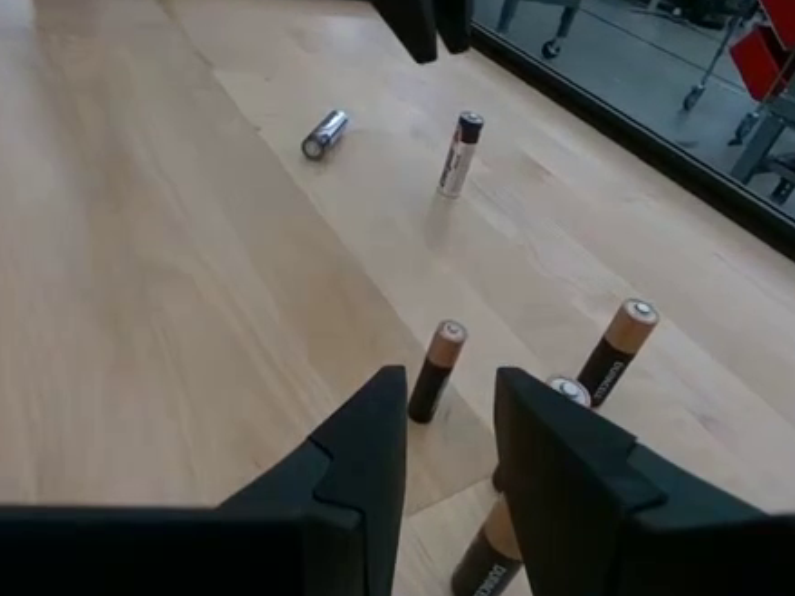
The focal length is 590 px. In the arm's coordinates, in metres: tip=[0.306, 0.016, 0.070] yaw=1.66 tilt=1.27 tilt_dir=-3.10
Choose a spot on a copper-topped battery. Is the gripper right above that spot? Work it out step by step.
Copper-topped battery: pixel (450, 337)
Where the gripper would land: (387, 592)
Gap right in the image ≈ 0.011 m
Gap up in the image ≈ 0.060 m
Image right, in the arm's axes = (cos(yaw), sin(yaw)) = (cos(1.66), sin(1.66)) = (-0.089, 0.996)
Image up, in the arm's axes = (-sin(yaw), cos(yaw)) = (-0.996, -0.089)
Move = gap right · image right + gap up · image up = 0.011 · (-0.089, 0.996) + 0.060 · (-0.996, -0.089) = (-0.061, 0.006) m
New position = tip + move = (0.306, 0.016) + (-0.061, 0.006) = (0.245, 0.022) m
Length of the move = √((-0.061)² + 0.006²) = 0.061 m
Lined up (within 0.02 m)? 0.061 ≥ 0.02, so no
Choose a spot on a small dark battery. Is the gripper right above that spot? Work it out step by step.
Small dark battery: pixel (493, 560)
Where the gripper would land: (387, 592)
Gap right in the image ≈ 0.022 m
Gap up in the image ≈ -0.002 m
Image right, in the arm's axes = (cos(yaw), sin(yaw)) = (cos(1.66), sin(1.66)) = (-0.089, 0.996)
Image up, in the arm's axes = (-sin(yaw), cos(yaw)) = (-0.996, -0.089)
Move = gap right · image right + gap up · image up = 0.022 · (-0.089, 0.996) + (-0.002) · (-0.996, -0.089) = (0.000, 0.022) m
New position = tip + move = (0.306, 0.016) + (0.000, 0.022) = (0.306, 0.038) m
Length of the move = √(0.000² + 0.022²) = 0.022 m
Lined up (within 0.02 m)? 0.022 ≥ 0.02, so no
